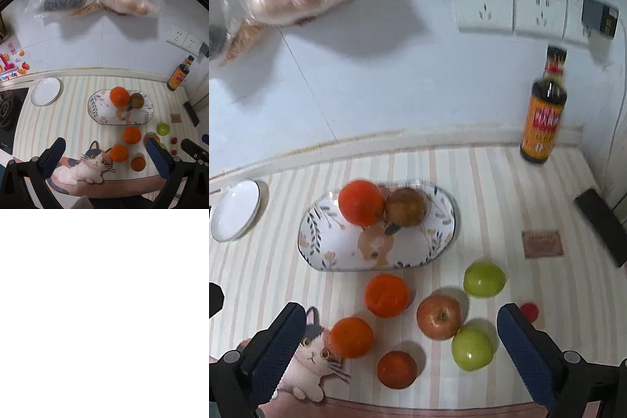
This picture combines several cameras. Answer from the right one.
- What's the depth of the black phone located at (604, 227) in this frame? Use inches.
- 13.2 in
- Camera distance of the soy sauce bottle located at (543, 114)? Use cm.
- 32.0 cm
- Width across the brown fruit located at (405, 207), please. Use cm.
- 6.6 cm
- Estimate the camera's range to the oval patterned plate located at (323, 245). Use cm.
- 42.5 cm
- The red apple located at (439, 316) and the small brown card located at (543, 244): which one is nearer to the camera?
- the red apple
